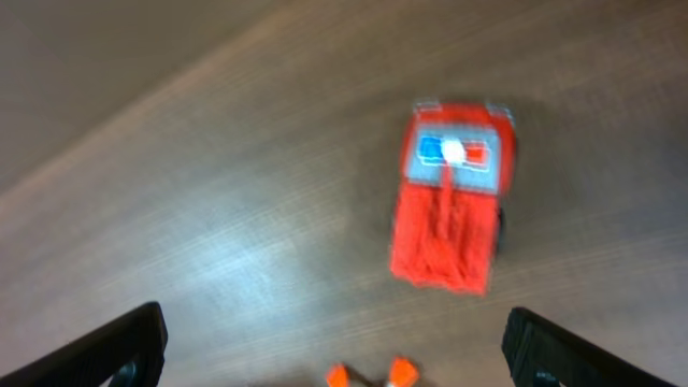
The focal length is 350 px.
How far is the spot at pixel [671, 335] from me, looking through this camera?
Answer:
Close to 19.1 cm.
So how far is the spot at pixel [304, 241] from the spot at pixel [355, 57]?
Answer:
It comes to 14.0 cm.
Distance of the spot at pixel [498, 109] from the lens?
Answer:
The depth is 22.0 cm.
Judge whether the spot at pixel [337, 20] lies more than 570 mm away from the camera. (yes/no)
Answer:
No
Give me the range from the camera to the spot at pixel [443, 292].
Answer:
About 23.0 cm.
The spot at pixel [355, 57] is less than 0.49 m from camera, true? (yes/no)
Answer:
Yes
